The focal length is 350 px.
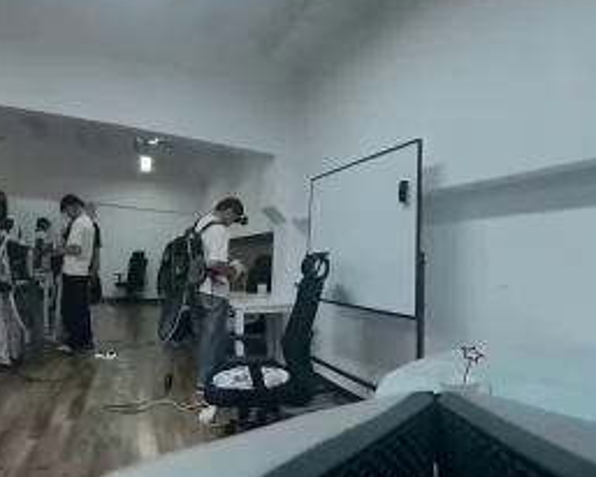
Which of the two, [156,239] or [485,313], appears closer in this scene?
[485,313]

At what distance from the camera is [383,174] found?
1939 millimetres

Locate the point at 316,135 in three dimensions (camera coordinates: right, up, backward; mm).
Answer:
(142, 951, -3238)

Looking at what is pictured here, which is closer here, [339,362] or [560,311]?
[560,311]

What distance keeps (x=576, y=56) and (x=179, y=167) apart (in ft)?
18.657

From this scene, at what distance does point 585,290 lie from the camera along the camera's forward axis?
1.081m

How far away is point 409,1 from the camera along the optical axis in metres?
2.146

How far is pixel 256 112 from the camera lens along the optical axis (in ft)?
11.965

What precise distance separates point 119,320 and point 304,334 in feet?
14.734

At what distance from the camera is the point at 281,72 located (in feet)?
12.330

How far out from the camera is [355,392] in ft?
8.729

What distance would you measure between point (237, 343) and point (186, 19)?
302.7cm

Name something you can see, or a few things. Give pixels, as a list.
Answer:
- star stick (471, 357)

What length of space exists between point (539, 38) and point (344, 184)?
149.0cm

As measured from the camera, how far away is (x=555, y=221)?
4.044 feet

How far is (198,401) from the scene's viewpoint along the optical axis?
2823 millimetres

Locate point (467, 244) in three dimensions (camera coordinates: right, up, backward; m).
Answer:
(0.880, -0.037, -1.703)

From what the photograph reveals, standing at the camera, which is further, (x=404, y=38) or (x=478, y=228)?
(x=404, y=38)
